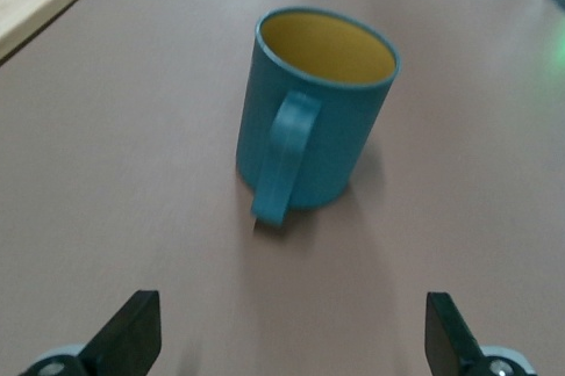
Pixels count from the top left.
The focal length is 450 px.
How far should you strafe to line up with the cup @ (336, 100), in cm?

I'd say 1.7 cm right.

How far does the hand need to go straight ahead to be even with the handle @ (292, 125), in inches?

Close to 2.1 in.

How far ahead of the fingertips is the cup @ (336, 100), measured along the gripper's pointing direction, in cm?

That'd be 6.3 cm.

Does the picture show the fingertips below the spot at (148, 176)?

Yes.

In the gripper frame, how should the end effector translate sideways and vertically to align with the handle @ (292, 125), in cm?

Go 0.4 cm left and 6.0 cm up.

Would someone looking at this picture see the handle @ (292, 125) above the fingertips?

Yes.

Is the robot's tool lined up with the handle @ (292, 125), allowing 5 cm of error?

no

